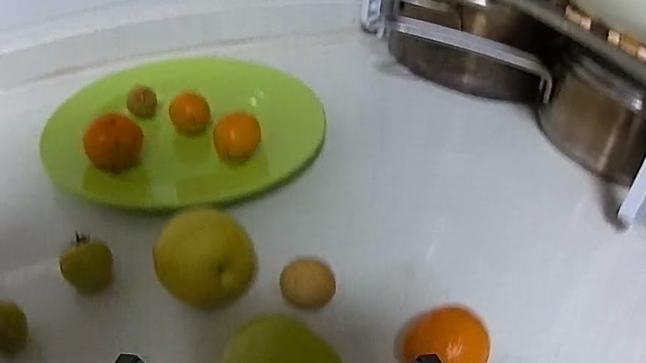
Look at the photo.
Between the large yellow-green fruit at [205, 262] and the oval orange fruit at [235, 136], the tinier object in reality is the oval orange fruit.
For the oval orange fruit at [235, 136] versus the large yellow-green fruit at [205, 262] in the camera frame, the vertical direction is up.
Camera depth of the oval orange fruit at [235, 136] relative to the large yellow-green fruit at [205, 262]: farther.
